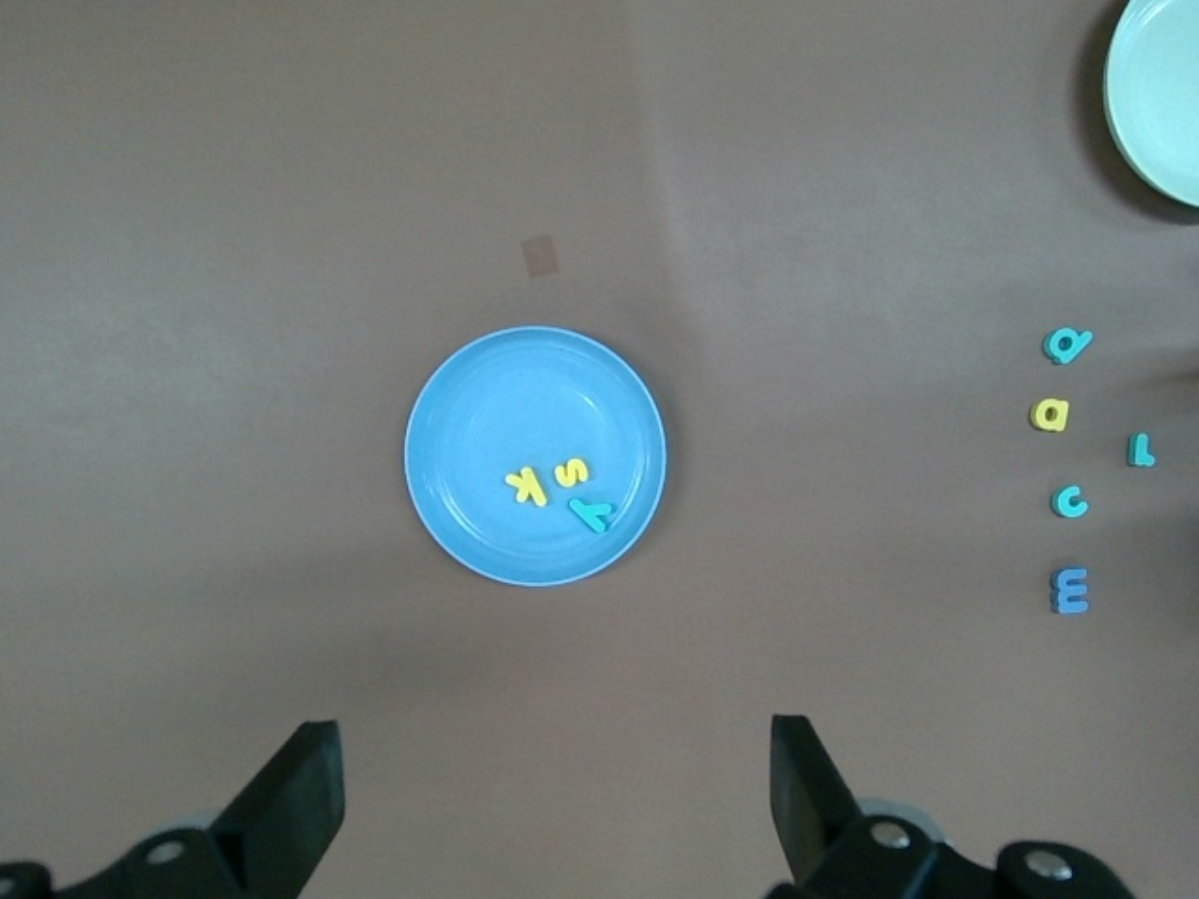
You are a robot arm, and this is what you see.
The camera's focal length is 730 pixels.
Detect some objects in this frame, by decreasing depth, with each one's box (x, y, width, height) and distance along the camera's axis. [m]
blue letter: [1051, 567, 37, 47], 0.578 m
blue letter: [1051, 485, 37, 34], 0.572 m
yellow letter: [1030, 399, 40, 34], 0.569 m
blue letter: [1128, 433, 28, 35], 0.568 m
yellow letter: [506, 466, 41, 42], 0.566 m
blue plate: [405, 326, 262, 260], 0.566 m
blue letter: [568, 498, 45, 36], 0.566 m
yellow letter: [555, 457, 35, 30], 0.566 m
blue letter: [1044, 328, 50, 37], 0.565 m

